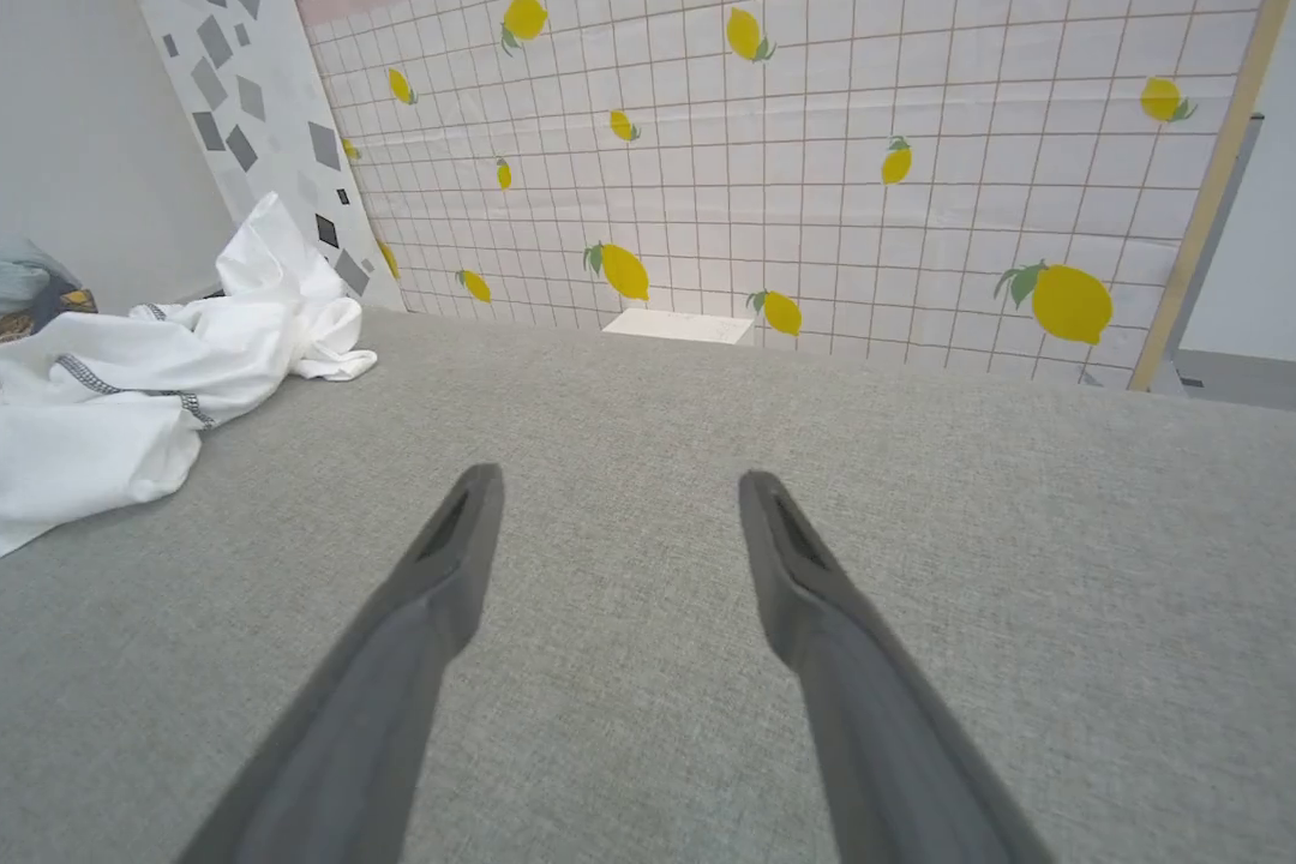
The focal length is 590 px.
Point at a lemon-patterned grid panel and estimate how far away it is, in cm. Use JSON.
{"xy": [790, 168], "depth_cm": 73.2}
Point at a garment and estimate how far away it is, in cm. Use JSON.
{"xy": [106, 397], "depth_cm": 30.6}
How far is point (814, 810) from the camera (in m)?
0.138
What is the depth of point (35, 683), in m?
0.213
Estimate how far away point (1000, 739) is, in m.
0.144
